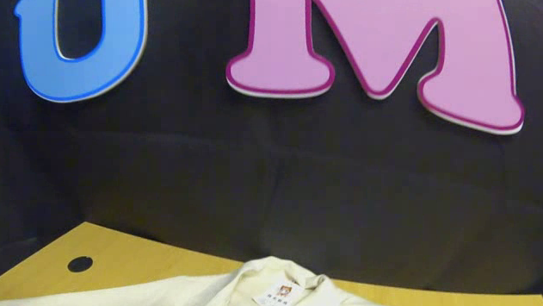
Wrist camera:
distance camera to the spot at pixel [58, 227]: 49.0 cm
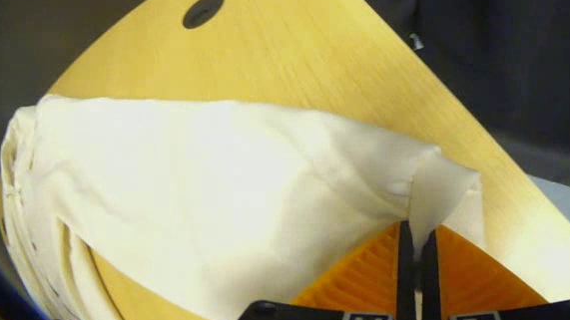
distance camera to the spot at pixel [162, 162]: 24.6 cm
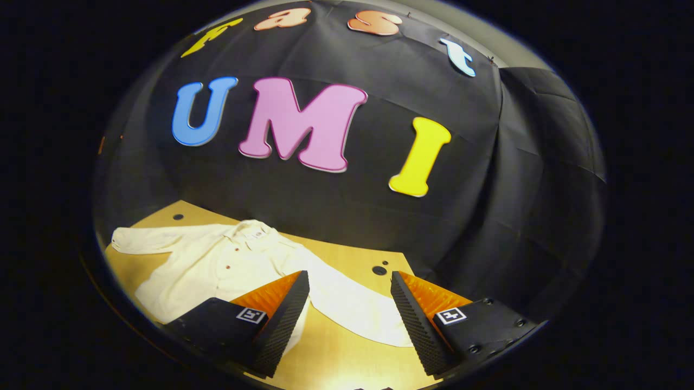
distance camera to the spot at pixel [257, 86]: 37.0 cm
